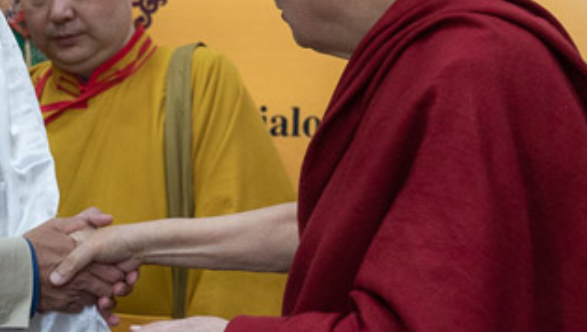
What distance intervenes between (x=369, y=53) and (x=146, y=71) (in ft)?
4.54

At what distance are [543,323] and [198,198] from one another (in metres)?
1.37

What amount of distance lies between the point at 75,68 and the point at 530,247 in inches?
68.7

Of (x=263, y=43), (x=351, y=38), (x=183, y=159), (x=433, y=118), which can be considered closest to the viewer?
(x=433, y=118)

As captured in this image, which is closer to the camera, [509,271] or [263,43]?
[509,271]

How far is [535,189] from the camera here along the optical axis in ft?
5.79

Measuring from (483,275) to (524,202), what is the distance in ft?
0.43

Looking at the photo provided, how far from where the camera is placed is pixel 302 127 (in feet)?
12.5

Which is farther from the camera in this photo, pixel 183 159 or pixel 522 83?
pixel 183 159

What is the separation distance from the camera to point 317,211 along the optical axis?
6.22 ft

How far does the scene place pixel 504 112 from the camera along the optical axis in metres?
1.72

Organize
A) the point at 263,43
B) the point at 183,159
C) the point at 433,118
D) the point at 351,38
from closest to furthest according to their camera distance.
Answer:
1. the point at 433,118
2. the point at 351,38
3. the point at 183,159
4. the point at 263,43

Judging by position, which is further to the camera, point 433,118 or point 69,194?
point 69,194

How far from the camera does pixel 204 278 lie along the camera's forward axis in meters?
3.00

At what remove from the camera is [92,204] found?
10.2 feet

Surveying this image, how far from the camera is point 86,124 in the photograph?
3.16 m

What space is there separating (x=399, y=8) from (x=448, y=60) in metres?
0.19

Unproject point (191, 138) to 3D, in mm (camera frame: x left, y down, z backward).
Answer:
(257, -67, -3057)

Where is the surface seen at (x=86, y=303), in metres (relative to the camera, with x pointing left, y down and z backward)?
(0.40, 0.27, -2.38)

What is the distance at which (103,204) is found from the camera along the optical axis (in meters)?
3.10

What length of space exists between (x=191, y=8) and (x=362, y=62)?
204 cm

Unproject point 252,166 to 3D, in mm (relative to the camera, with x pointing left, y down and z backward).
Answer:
(103, 2, -3059)

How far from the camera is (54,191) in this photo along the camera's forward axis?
248 centimetres
